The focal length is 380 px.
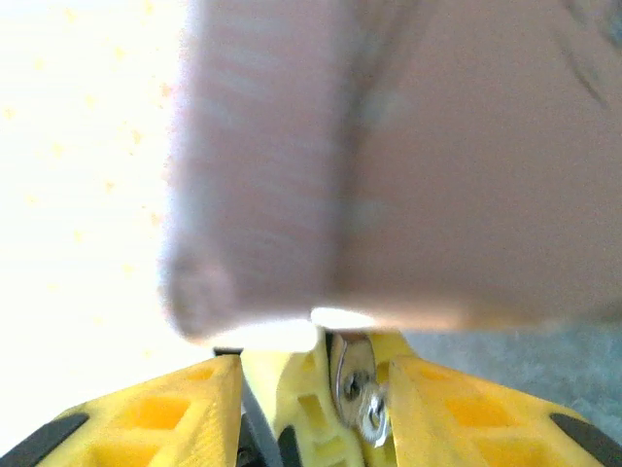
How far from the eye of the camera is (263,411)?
110mm

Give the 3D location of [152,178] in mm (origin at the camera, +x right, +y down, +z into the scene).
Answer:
(-272, -86, 633)

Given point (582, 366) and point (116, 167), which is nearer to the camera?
point (582, 366)

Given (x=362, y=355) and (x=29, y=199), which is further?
(x=29, y=199)

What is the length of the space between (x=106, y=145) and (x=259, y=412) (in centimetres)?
63.3

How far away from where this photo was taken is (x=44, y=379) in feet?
1.959

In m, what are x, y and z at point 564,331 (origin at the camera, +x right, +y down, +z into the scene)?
(0.106, 0.043, 0.160)

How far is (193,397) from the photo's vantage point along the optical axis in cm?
7.0

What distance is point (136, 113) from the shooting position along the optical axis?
24.84 inches

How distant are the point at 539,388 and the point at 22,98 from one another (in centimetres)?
76.7

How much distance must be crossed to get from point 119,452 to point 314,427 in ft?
0.209

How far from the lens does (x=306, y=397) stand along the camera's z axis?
0.110 metres

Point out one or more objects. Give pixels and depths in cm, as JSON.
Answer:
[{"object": "key", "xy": [352, 384], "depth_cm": 11.3}]

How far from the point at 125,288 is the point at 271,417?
0.596 metres

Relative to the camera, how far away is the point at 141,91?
63.3 cm

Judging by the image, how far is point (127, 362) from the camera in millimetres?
619

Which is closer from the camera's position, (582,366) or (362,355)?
(362,355)

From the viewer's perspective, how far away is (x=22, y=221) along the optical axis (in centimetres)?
59.7
